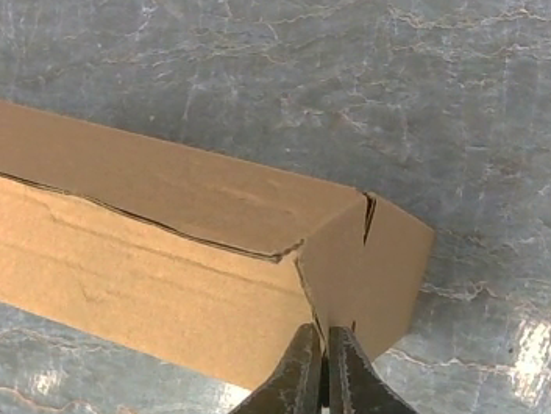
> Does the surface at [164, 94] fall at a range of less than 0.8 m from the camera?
Yes.
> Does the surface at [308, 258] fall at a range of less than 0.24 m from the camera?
Yes.
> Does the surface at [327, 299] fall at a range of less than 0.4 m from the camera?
Yes.
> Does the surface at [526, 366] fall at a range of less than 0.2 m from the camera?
No.
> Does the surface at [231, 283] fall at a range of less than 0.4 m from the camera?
Yes.
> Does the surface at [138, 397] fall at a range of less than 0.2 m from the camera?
No.
